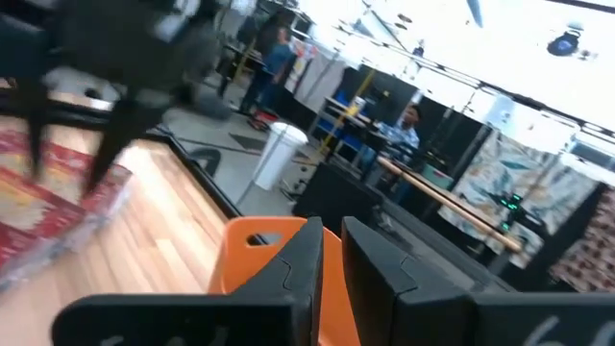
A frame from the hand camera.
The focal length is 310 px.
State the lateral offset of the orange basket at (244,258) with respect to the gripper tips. 3.3 inches left
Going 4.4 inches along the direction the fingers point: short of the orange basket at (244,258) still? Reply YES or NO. YES
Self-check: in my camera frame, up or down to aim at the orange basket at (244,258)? Down
